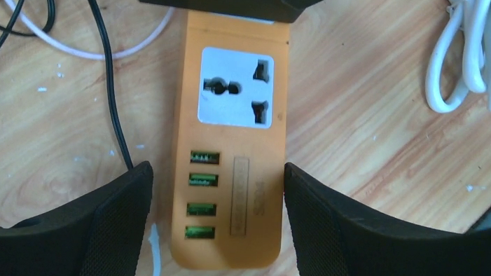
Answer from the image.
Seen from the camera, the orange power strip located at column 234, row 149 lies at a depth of 132 mm.
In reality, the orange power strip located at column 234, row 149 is 50 mm wide.
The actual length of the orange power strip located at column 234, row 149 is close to 110 mm.
